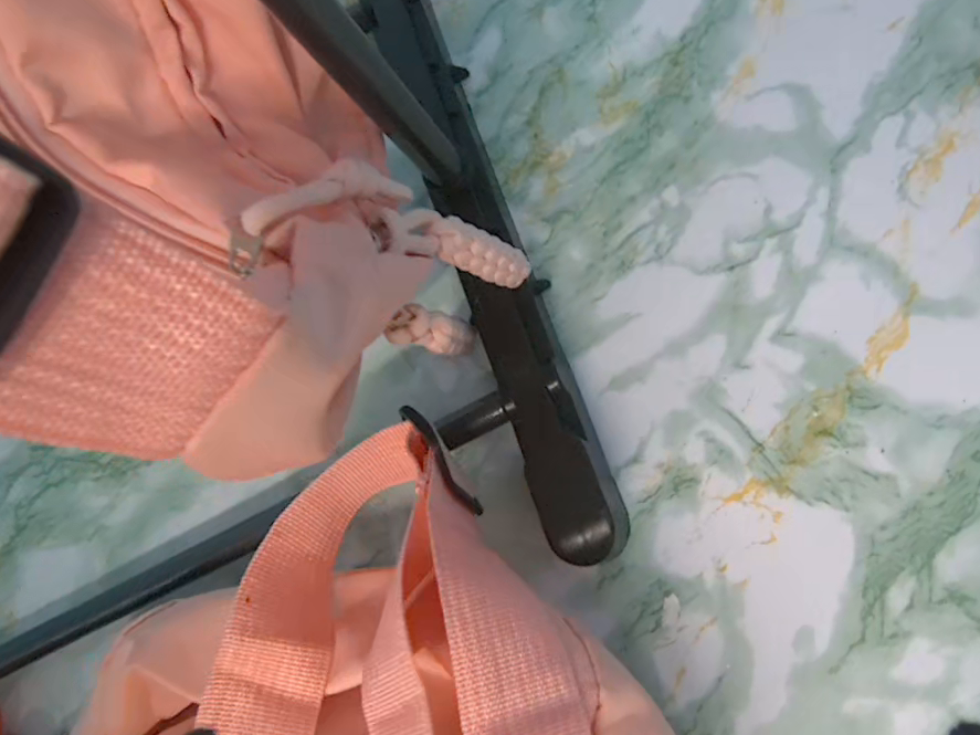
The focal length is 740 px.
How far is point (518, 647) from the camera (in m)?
0.231
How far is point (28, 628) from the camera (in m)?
0.347
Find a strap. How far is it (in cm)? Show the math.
Pixel: (260, 709)
Edge pixels: (204, 696), (313, 730)
Size in pixels = √((313 − 204)² + (730 − 696)²) = 114 px
Physical size ≈ 3.8 cm
Depth = focal length × physical size ÷ size in pixels = 740 × 3.8 ÷ 114 = 24.7 cm
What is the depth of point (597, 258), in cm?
31.7
